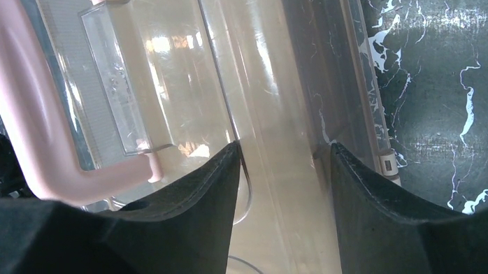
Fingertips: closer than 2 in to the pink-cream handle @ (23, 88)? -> no
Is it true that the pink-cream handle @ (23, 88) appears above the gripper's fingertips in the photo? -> yes
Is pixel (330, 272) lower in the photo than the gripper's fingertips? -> yes
